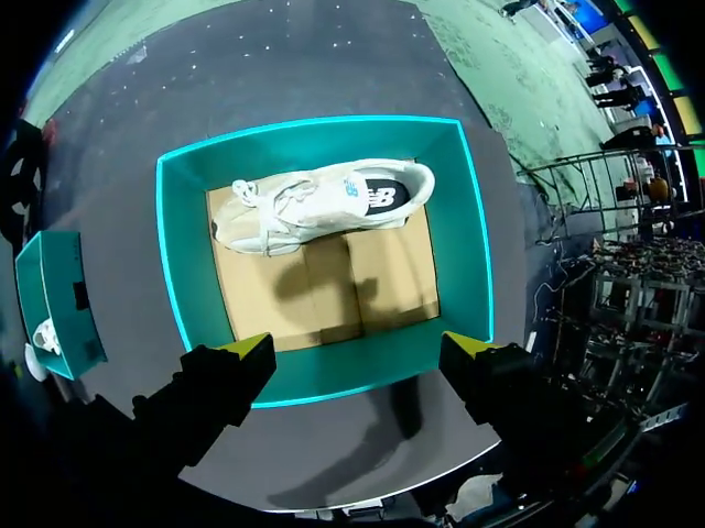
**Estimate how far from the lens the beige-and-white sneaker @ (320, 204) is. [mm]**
Approx. 251 mm.

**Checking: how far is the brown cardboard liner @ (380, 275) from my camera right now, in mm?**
Approx. 368 mm.

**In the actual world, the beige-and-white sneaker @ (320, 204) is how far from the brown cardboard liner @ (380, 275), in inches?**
Approx. 6.6 in.

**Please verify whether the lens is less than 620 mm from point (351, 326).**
Yes.

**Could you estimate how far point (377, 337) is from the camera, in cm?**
Approx. 36.0 cm.

